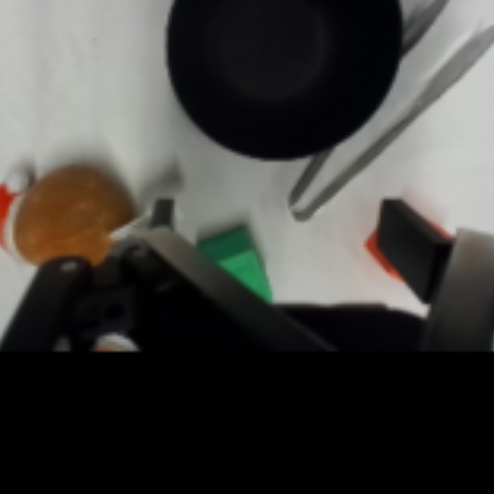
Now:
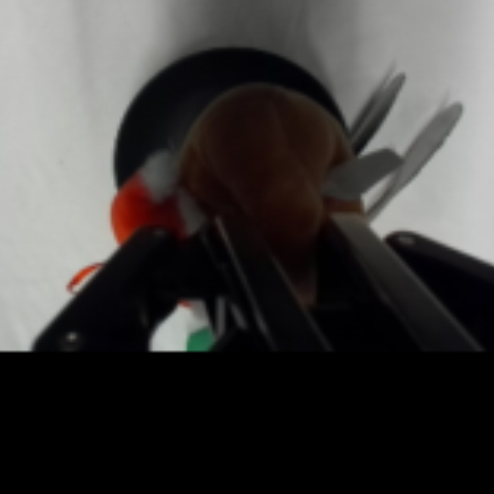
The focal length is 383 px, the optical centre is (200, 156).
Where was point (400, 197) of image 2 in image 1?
[423, 121]
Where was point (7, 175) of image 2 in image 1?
[35, 48]
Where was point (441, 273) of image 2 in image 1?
on the gripper
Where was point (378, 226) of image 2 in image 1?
[398, 148]
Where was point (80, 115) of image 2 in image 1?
out of view
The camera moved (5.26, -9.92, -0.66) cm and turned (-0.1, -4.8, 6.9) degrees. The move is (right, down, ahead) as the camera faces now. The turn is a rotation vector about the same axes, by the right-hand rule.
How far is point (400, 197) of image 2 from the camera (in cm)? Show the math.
Same point in image 1: (423, 121)
Lens distortion: small
With the camera's turn undone = (423, 121) rotated by (0.1, 4.8, -6.9) degrees = (462, 88)
Parallax in y = 88 - 197 = -109 px
Pixels from centre = 88 - 156 = -68 px
Depth = (focal length * move down - pixels from centre * move ahead) / parallax = (383 * (-9.92) - (-68) * (-0.66)) / (-109) = (-3799.36 - 44.88) / (-109) = -3844.24 / (-109) = 35.3 cm
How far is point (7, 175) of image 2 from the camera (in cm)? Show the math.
Same point in image 1: (35, 48)
Lens distortion: small
With the camera's turn undone = (35, 48) rotated by (0.1, 4.8, -6.9) degrees = (60, 69)
Parallax in y = 69 - 175 = -106 px
Pixels from centre = 69 - 156 = -87 px
Depth = (focal length * move down - pixels from centre * move ahead) / parallax = (383 * (-9.92) - (-87) * (-0.66)) / (-106) = (-3799.36 - 57.42) / (-106) = -3856.78 / (-106) = 36.4 cm
